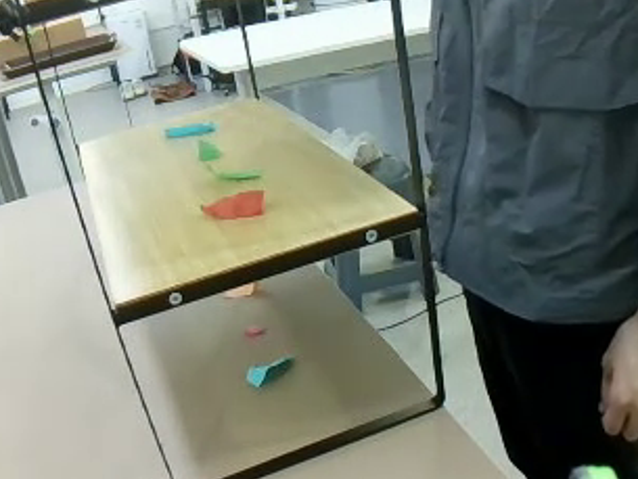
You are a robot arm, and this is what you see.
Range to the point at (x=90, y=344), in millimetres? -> 713
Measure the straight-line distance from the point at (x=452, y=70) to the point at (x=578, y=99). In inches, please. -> 6.4
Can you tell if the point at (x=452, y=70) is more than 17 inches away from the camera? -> yep
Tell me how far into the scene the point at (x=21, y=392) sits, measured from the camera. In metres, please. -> 0.652
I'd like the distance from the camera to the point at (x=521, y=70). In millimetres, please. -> 579
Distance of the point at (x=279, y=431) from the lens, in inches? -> 21.8
